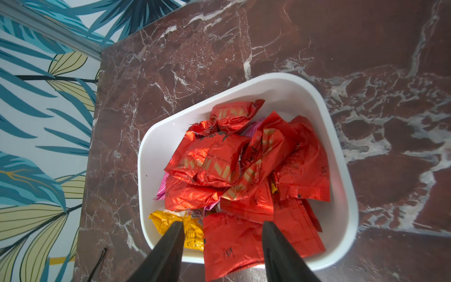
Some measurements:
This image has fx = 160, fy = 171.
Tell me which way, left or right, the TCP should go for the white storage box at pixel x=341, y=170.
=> right
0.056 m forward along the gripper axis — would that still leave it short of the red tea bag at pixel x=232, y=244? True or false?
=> false
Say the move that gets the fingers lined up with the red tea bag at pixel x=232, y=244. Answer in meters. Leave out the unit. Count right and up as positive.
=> +0.009, -0.059
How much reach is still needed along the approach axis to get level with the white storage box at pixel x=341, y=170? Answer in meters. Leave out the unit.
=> 0.037
